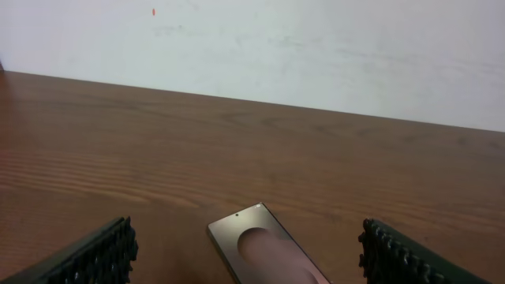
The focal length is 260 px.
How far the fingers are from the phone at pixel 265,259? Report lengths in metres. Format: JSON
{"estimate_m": 0.186}

